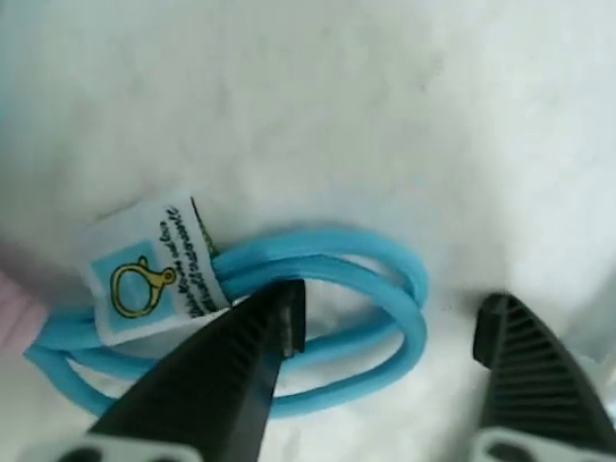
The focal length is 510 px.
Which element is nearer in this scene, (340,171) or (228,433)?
(228,433)

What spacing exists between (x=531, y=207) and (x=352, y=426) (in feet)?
0.282

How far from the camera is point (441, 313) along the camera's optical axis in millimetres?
143

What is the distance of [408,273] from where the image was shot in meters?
0.134

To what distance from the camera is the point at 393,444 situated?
0.536ft

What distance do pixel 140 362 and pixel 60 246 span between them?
0.040 meters

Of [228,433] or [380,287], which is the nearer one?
[228,433]

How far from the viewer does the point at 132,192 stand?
13.2 centimetres

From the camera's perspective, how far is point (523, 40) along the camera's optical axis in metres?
0.111

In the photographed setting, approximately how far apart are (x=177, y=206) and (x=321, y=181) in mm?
38

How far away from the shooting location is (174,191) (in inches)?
5.15

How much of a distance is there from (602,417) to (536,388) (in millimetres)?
11

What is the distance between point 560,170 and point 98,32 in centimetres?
11.1

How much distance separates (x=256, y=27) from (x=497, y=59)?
0.054 meters

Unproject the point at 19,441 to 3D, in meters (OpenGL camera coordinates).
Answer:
(-0.093, -0.067, -0.169)

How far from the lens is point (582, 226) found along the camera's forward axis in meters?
0.128

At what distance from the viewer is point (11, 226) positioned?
13.8 cm

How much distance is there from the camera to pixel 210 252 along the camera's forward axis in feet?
0.447

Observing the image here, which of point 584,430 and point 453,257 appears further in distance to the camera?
point 453,257

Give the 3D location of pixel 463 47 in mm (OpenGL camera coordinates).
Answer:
(34, 40, -111)

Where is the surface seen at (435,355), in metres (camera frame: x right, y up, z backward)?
(0.037, -0.036, -0.149)
